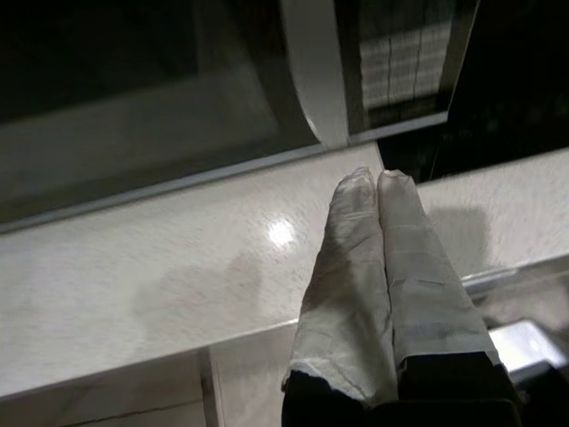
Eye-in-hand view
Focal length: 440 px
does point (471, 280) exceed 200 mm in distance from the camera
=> yes
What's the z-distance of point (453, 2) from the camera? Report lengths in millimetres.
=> 273 mm
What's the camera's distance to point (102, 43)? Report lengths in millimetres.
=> 267 mm
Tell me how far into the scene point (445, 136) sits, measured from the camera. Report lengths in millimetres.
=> 452 mm
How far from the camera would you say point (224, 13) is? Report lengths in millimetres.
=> 259 mm
